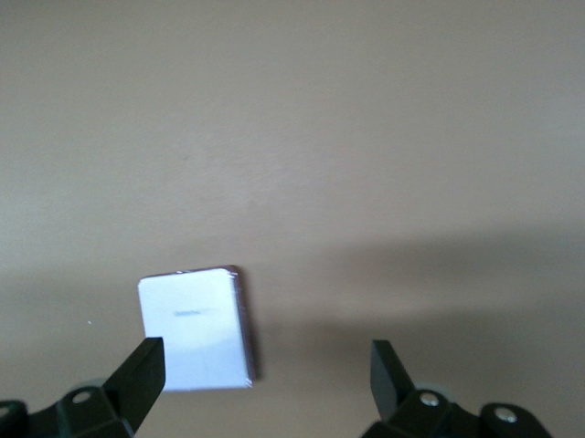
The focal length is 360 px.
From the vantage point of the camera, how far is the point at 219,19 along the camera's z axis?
0.26 meters

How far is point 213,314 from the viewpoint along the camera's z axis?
245 mm

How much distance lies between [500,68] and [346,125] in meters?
0.10

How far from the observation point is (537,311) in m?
0.23

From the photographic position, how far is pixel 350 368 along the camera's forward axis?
249 mm

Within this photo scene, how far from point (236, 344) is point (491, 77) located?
0.811 ft

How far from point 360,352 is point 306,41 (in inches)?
8.77

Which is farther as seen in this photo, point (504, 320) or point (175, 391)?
point (175, 391)

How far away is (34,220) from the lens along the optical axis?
0.941 ft

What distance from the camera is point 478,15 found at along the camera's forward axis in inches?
9.05

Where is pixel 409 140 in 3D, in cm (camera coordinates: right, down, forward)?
(7.8, -5.4, 23.9)

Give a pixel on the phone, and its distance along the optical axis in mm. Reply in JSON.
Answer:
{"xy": [196, 328], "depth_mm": 247}

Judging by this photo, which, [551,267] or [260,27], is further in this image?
[260,27]

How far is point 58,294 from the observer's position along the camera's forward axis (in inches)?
11.22

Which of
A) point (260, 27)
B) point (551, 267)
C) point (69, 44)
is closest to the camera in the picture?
point (551, 267)

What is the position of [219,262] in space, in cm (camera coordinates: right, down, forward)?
(-5.6, 3.1, 26.3)

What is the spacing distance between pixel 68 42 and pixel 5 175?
0.12 meters

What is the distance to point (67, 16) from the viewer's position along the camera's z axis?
0.909 feet
